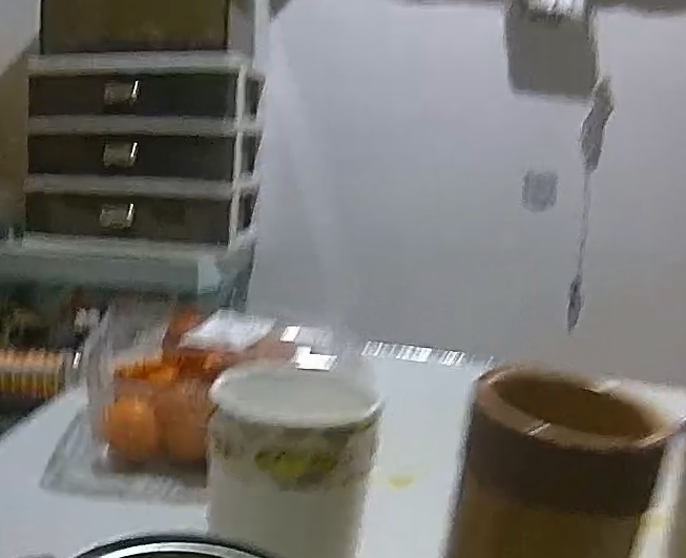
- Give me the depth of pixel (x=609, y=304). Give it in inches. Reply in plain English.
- 50 in or so.
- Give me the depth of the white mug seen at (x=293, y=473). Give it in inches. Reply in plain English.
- 10 in or so.
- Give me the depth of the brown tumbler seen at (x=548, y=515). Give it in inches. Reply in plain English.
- 9 in or so.
